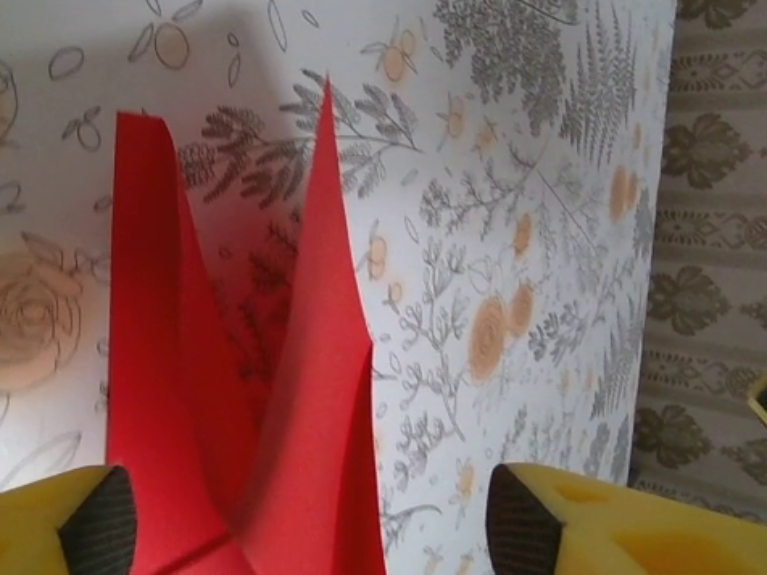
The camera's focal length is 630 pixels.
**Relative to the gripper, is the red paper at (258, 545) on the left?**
yes

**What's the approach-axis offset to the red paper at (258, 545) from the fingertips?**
47 millimetres

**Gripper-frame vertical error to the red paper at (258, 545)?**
67 millimetres down

